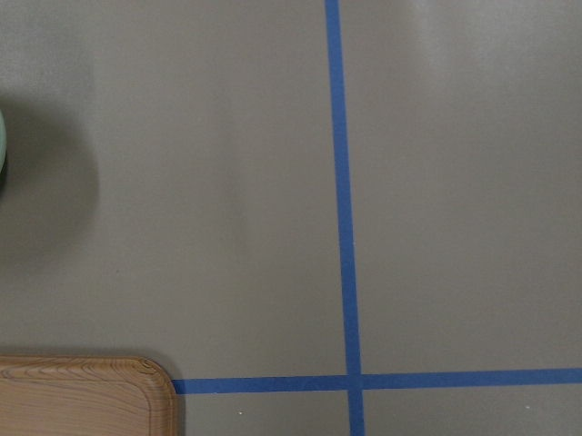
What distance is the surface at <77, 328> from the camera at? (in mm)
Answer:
305 mm or so.
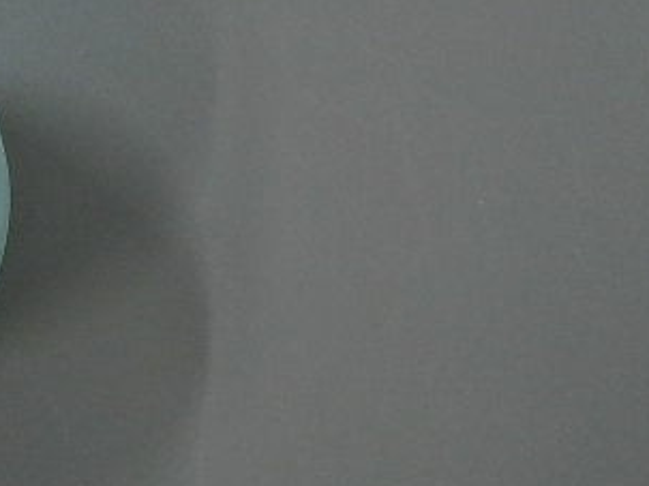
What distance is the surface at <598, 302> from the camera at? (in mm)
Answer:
281 mm or so.
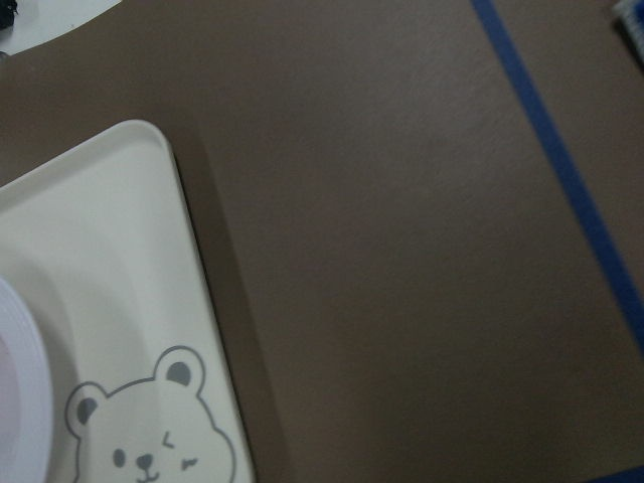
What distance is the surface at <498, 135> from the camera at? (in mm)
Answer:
253 mm or so.
